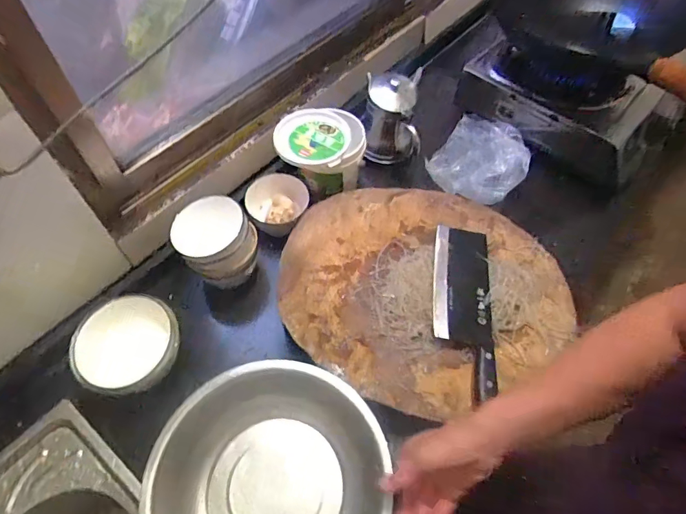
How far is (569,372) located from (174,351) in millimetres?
506

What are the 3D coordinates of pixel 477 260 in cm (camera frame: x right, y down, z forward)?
(20.2, 0.5, 66.0)

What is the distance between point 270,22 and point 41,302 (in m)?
0.69

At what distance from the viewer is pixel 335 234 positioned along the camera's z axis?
0.71 m

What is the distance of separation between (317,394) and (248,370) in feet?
0.32

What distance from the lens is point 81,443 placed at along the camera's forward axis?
0.61 meters

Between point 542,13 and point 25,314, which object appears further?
point 542,13

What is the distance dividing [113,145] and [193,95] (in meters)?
0.19

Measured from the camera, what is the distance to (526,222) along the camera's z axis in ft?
3.87

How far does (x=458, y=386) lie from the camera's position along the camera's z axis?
56.5 cm

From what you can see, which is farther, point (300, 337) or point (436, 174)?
point (436, 174)

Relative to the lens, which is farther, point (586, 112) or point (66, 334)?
point (586, 112)

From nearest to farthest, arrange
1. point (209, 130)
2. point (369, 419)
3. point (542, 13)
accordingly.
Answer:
point (369, 419) → point (209, 130) → point (542, 13)

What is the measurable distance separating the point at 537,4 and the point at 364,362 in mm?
845

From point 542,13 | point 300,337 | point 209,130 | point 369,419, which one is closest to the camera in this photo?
point 369,419

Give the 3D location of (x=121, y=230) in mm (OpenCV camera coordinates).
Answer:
(-325, -38, 648)

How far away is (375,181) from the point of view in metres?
0.90

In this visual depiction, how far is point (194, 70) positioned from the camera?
896 mm

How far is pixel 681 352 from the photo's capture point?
38.9cm

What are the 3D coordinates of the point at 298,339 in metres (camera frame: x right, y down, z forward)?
(-0.061, 0.114, 0.606)

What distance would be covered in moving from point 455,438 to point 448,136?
59.5cm

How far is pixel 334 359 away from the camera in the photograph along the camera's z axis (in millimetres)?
589

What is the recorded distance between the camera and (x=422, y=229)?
0.71 m
